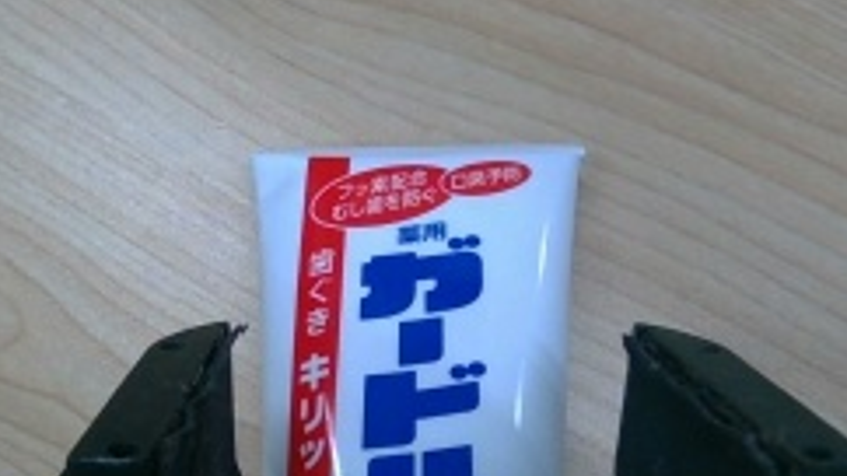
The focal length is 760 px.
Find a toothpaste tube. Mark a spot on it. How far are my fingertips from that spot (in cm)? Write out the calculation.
Where the fingertips would meet: pixel (422, 372), depth ≈ 11.2 cm
Toothpaste tube: pixel (411, 232), depth ≈ 12.6 cm
Forward = object depth - fingertip depth = 12.6 - 11.2 = 1.4 cm
Right of the fingertips ≈ -0.1 cm
Down from the fingertips ≈ -2.2 cm
Straight-line distance = √(forward² + right² + down²) = √(1.4² + (-0.1)² + (-2.2)²) = 2.6 cm
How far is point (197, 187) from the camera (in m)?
0.153
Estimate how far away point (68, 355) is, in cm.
14.5
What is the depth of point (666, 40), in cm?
15.5
